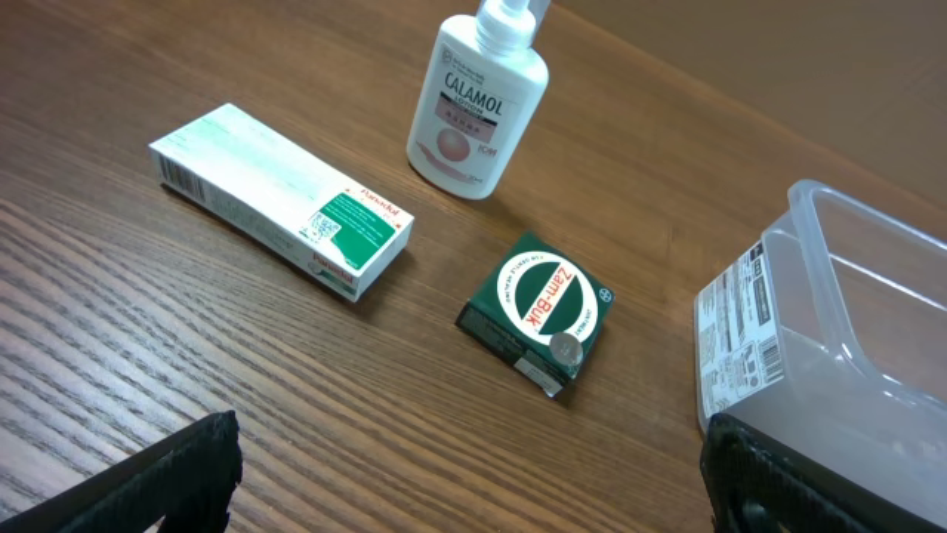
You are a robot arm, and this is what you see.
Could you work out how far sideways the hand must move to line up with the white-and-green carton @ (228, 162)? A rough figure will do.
5 inches left, more or less.
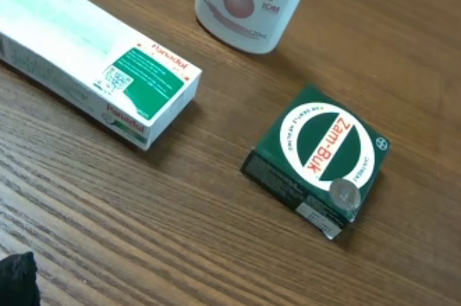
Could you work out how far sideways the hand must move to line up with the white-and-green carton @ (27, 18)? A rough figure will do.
5 inches left, more or less.
